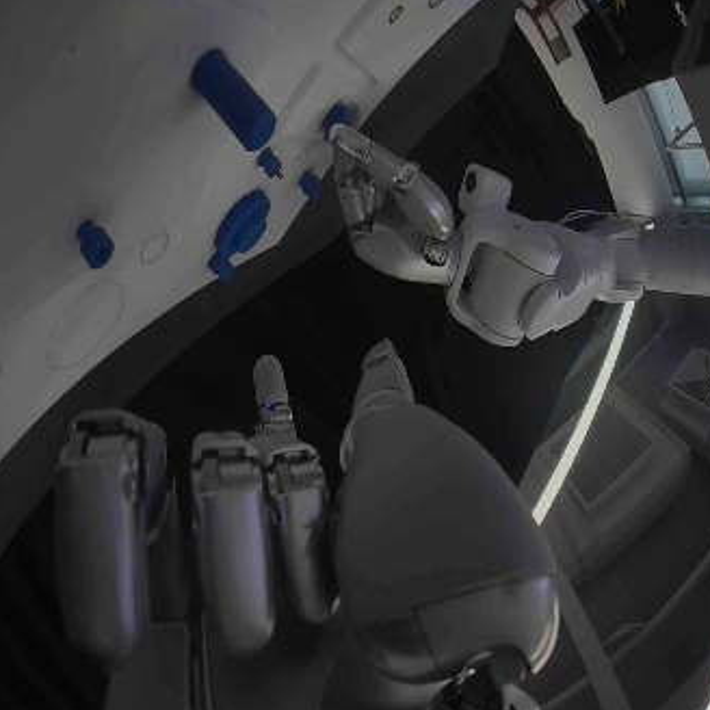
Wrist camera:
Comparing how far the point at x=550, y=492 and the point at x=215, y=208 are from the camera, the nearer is the point at x=215, y=208.
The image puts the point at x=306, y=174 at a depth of 301 millimeters.
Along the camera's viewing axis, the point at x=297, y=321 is 802 millimeters out.
